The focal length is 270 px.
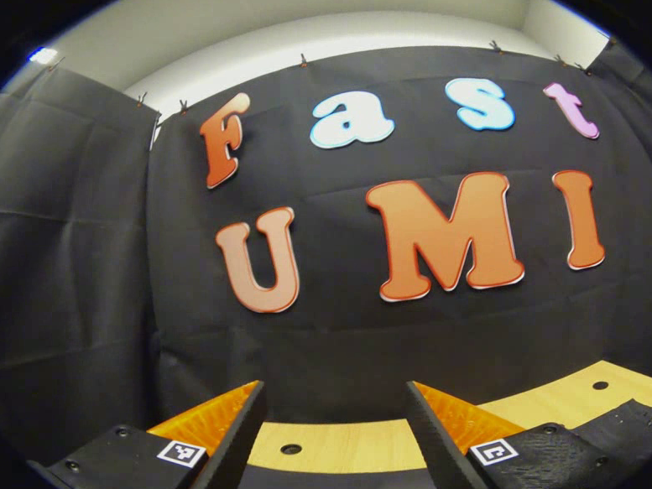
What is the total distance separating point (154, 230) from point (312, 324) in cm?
76.1

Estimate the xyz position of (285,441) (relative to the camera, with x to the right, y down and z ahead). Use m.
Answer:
(-0.108, 0.559, 0.498)

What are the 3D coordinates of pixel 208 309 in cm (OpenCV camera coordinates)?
(-37.3, 22.7, 76.6)

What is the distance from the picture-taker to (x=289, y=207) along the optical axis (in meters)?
0.734

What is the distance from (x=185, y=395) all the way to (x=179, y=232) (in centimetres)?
67.5

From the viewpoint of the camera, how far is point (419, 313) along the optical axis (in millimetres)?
582

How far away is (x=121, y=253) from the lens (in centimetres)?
78.2

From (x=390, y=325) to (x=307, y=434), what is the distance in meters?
0.402

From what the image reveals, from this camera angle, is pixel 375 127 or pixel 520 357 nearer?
pixel 520 357

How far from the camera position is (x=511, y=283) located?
50.4cm

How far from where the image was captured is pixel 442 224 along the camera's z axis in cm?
58.3

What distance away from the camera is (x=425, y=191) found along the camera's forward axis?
610mm

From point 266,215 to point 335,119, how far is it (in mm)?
400

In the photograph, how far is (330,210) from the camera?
68.6 cm

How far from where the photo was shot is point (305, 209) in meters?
0.713

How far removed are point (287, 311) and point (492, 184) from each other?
2.112 feet

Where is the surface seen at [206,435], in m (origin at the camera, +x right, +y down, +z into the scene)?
(-0.049, 0.085, 0.073)

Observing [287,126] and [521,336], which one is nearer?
[521,336]

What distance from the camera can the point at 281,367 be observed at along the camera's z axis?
2.200ft

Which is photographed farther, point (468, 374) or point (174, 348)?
point (174, 348)

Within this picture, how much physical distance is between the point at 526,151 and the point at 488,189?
19.6 centimetres
